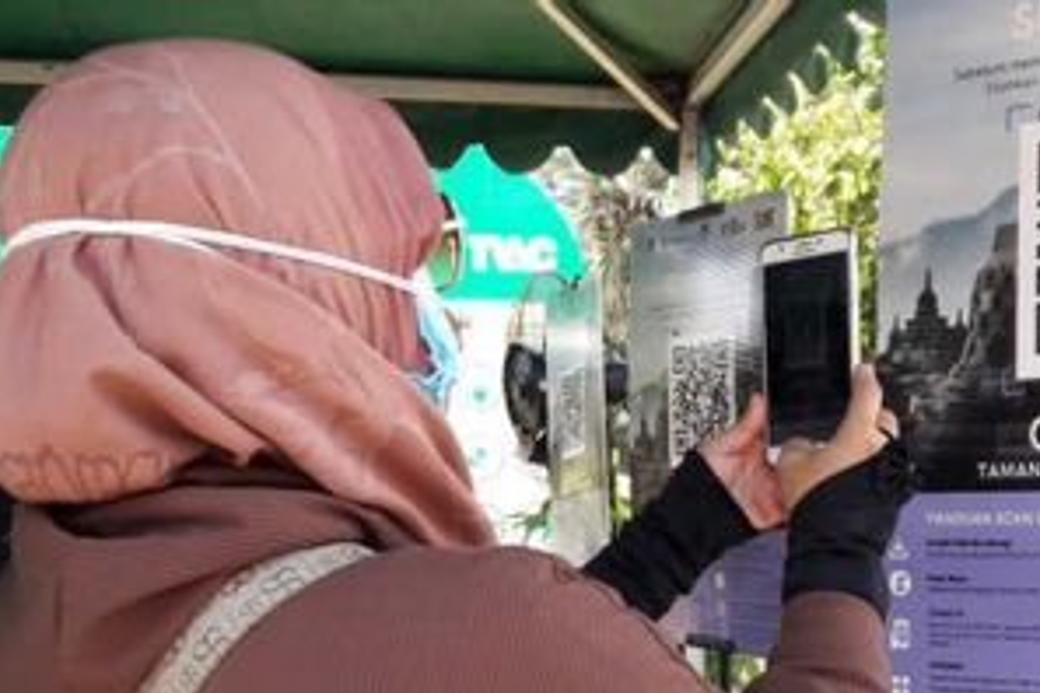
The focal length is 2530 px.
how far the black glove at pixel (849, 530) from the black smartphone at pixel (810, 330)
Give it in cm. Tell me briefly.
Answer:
Straight line: 35 cm.
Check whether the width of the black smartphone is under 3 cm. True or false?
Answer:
false
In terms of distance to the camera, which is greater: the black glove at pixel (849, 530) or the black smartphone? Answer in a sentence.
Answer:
The black smartphone is further.
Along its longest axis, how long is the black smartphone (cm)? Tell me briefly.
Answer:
Looks like 14 cm.
